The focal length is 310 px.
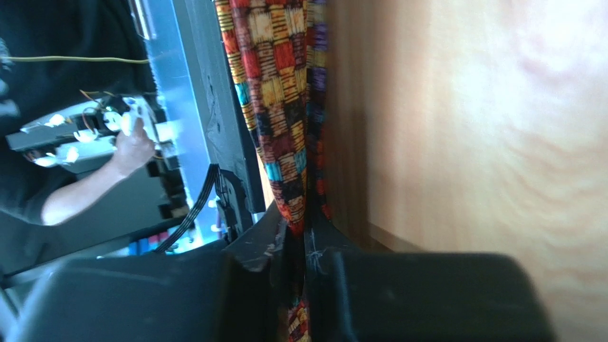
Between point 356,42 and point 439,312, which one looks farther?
point 356,42

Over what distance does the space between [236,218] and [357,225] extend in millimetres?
200

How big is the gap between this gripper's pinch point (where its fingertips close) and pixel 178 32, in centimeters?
25.7

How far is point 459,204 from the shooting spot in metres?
0.07

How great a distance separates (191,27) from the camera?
0.26 metres

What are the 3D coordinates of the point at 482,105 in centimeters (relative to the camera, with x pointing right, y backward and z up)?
(3.8, -6.3, 1.4)

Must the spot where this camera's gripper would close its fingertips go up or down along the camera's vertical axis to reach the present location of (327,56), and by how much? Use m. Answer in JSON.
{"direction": "up", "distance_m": 0.057}

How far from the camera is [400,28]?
2.98 inches

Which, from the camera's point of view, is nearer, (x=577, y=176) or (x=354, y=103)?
(x=577, y=176)

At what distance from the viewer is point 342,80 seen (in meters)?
0.10

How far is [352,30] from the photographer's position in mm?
91

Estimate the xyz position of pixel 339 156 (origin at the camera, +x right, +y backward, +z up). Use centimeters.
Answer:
(1.5, -11.8, 0.5)

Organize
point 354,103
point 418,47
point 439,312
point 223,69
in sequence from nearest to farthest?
1. point 439,312
2. point 418,47
3. point 354,103
4. point 223,69

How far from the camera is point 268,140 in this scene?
0.10 meters

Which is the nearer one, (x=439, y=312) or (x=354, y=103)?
(x=439, y=312)

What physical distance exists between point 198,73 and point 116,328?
0.29 m

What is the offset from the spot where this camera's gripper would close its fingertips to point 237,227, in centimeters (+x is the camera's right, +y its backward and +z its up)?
(-6.1, -15.3, -4.0)

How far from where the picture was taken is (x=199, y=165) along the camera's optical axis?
1.361ft

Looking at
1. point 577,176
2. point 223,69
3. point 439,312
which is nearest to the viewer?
point 439,312

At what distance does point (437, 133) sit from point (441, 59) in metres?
0.02

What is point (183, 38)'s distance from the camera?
301 millimetres

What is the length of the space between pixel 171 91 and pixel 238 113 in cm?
28.3

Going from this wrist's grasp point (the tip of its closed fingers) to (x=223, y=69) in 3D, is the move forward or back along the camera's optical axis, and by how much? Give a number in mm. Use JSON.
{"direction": "forward", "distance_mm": 70}

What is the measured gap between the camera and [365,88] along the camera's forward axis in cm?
9.4

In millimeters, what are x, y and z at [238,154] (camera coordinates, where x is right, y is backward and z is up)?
(-50, -246, 13)

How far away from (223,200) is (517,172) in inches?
10.88

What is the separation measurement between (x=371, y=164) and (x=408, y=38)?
0.134ft
